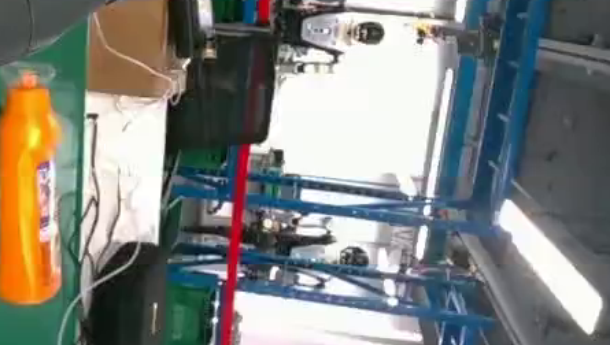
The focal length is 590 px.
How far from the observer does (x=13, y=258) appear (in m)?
0.62

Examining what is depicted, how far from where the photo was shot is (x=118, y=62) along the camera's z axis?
0.82 metres

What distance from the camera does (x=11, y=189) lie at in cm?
59.2

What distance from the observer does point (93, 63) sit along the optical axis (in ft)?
2.66
